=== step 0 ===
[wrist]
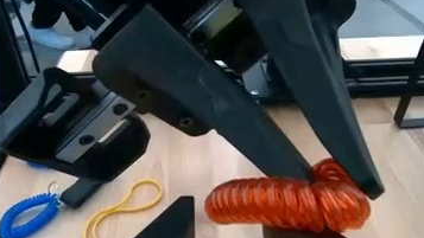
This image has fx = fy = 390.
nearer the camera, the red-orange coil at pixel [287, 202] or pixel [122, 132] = red-orange coil at pixel [287, 202]
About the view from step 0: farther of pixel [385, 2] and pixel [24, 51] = pixel [385, 2]
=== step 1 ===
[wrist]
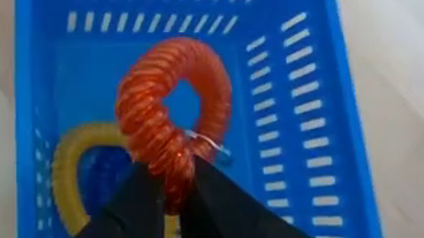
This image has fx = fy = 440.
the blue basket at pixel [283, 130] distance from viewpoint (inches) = 7.6
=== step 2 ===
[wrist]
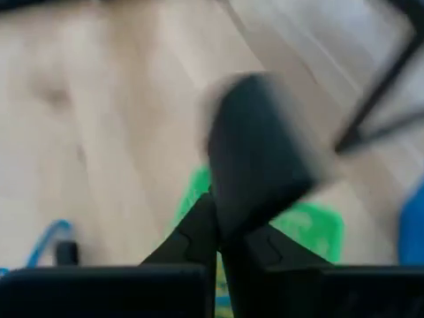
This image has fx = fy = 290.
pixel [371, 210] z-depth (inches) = 11.0
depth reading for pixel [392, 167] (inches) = 12.0
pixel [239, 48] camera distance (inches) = 15.1
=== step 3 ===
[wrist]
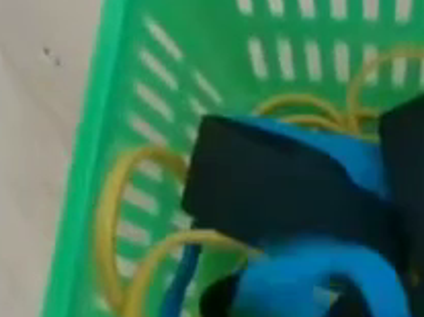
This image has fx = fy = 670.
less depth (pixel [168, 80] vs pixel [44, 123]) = pixel [168, 80]
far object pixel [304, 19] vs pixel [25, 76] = pixel [25, 76]
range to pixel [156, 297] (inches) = 5.2
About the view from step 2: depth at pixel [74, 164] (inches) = 11.2
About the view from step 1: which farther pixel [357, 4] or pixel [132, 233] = pixel [357, 4]
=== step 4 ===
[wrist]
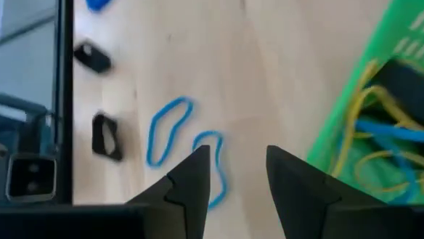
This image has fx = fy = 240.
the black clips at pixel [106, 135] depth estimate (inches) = 9.9
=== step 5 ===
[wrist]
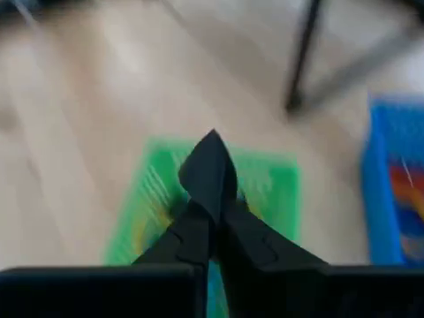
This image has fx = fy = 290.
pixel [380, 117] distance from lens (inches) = 9.2
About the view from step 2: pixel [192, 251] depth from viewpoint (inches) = 2.5
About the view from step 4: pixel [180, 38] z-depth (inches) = 10.2
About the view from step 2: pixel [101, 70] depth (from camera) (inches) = 13.8
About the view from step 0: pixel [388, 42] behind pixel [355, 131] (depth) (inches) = 22.2
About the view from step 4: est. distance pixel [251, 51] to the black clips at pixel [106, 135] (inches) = 6.7
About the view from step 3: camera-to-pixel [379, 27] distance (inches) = 5.8
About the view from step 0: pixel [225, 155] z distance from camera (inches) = 17.1
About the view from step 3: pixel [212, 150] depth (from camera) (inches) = 5.3
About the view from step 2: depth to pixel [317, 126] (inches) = 12.8
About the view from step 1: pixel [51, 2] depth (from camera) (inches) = 6.2
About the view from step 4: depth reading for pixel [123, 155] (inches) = 9.8
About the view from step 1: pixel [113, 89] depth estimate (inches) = 7.4
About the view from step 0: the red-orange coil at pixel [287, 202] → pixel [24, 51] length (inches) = 19.9
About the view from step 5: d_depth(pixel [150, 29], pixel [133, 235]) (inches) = 7.4
